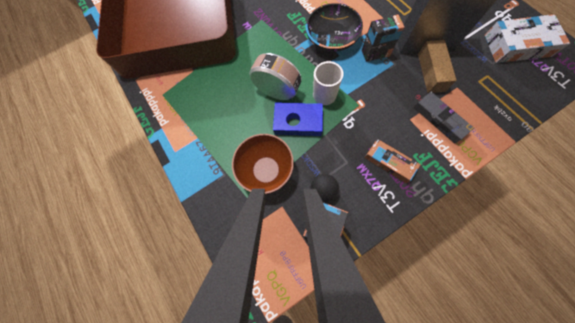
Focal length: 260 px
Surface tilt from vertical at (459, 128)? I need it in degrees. 90°
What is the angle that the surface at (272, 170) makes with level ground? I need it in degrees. 0°
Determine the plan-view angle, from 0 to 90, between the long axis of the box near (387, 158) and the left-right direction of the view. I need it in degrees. 36°
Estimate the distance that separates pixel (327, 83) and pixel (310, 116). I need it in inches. 3.1 in
